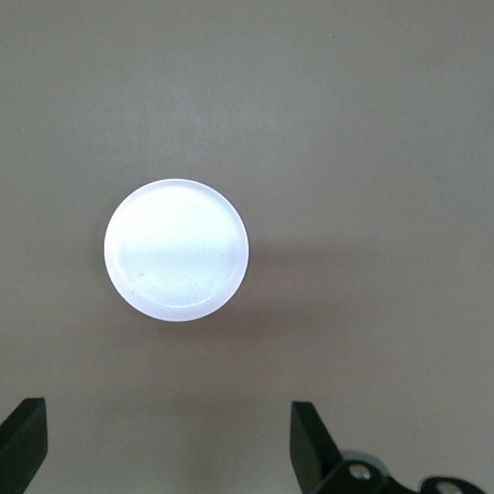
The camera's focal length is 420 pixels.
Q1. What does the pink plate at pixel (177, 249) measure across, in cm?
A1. Around 18.6 cm, I'd say.

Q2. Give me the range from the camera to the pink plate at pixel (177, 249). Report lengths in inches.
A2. It's about 21.7 in away.

